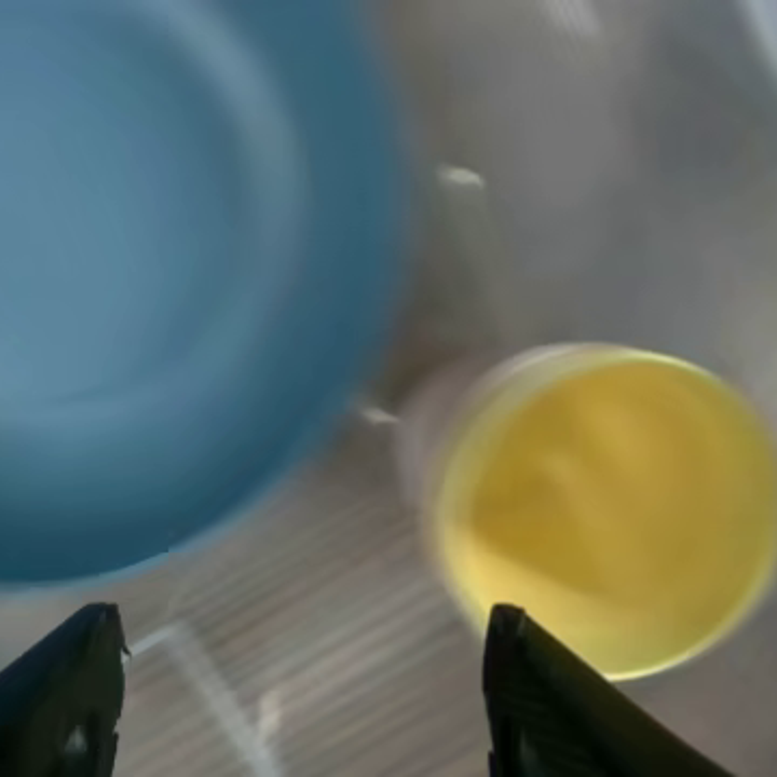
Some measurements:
(1) Would the blue plate at (11, 219) remain out ahead of the end effector after it moves 0.1 meters forward? Write 1 for yes and 0 for no.
Solution: 1
(2) Compute the lateral displacement of the blue plate at (11, 219) from the center of the fingertips. I need it in m.
Solution: It's 0.092 meters left.
(3) Up or down relative to the camera picture to get the arm pointing at the blue plate at (11, 219)?
Solution: Looks like up.
